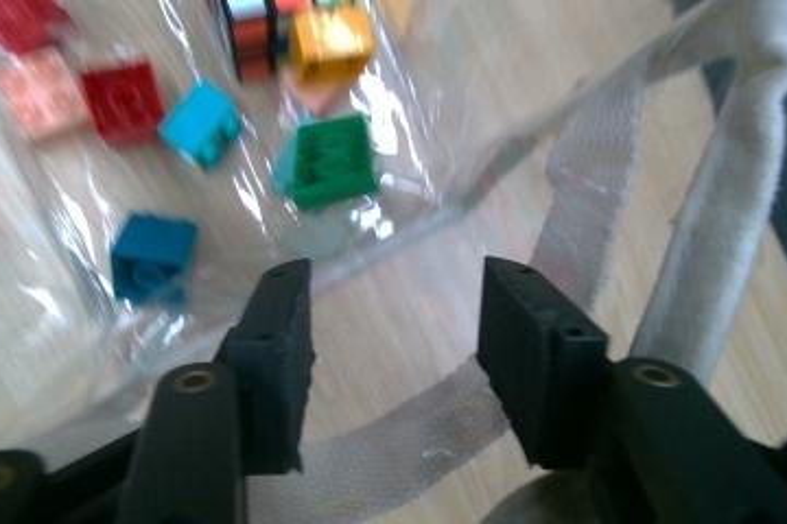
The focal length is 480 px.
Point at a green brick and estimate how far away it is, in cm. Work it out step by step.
Location: (333, 162)
Endpoints: (295, 169), (373, 155)
Size in pixels = √((373 - 295)² + (169 - 155)²) = 79 px
Actual size ≈ 3.8 cm
Depth = focal length × actual size / size in pixels = 480 × 3.8 / 79 = 23.1 cm
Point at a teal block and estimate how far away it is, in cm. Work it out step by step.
Location: (200, 127)
Endpoints: (182, 152), (226, 97)
Size in pixels = √((226 - 182)² + (152 - 97)²) = 70 px
Actual size ≈ 3.1 cm
Depth = focal length × actual size / size in pixels = 480 × 3.1 / 70 = 21.3 cm
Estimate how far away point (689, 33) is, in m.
0.082
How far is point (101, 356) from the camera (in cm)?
22.6
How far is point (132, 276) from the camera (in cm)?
21.5
